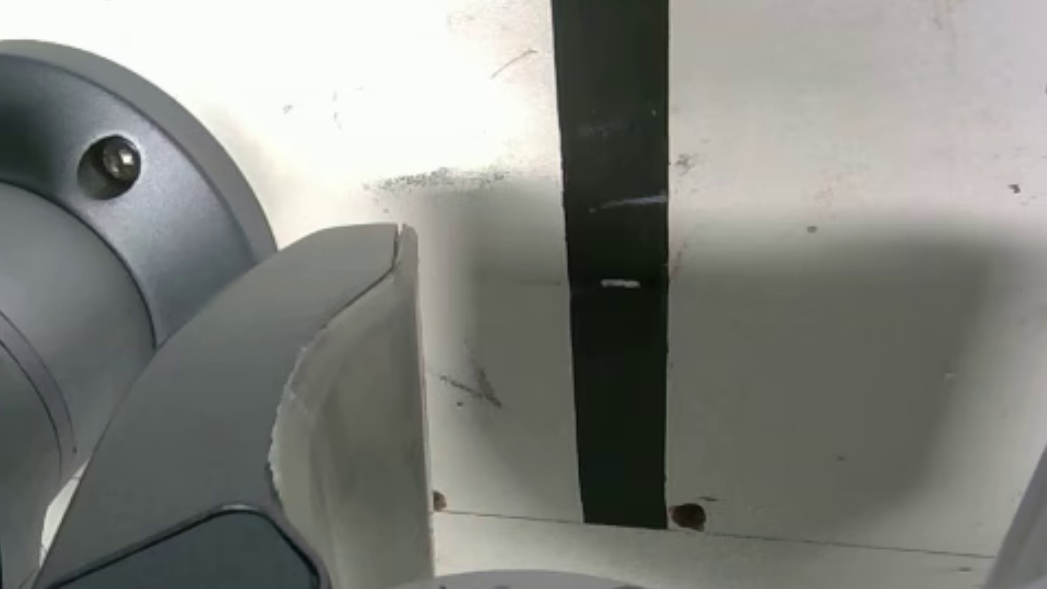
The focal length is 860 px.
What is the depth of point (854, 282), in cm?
16.4
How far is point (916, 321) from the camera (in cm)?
16.5
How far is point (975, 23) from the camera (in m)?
0.137
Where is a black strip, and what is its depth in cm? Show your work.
Location: (614, 181)
Edge pixels: (561, 182), (667, 182)
Apparent size = 667 - 561 = 106 px
Actual size ≈ 2.0 cm
Depth = focal length · actual size / apparent size = 860 · 2.0 / 106 = 16.2 cm
